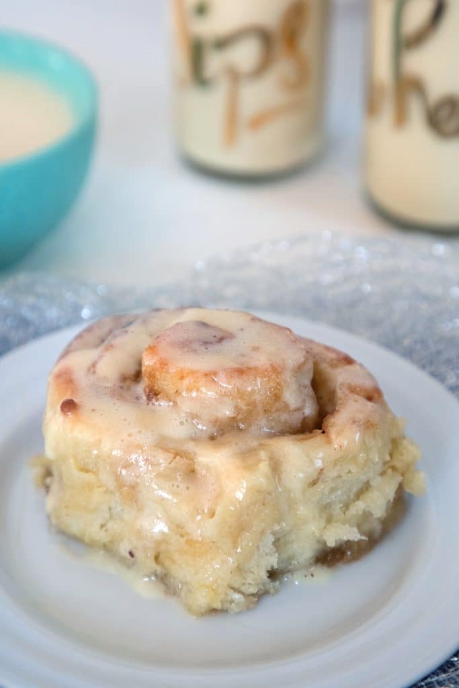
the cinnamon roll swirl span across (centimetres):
9.0
